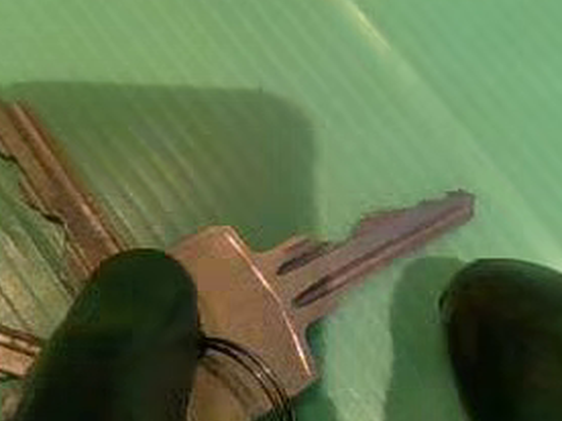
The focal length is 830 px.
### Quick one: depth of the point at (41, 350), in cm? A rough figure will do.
10 cm.

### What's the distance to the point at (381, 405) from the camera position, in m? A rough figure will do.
0.11 m.

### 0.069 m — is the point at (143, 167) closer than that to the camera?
No.

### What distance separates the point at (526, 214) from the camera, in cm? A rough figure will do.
12 cm.

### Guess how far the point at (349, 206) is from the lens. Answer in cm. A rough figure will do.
12 cm.

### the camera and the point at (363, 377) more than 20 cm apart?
No.

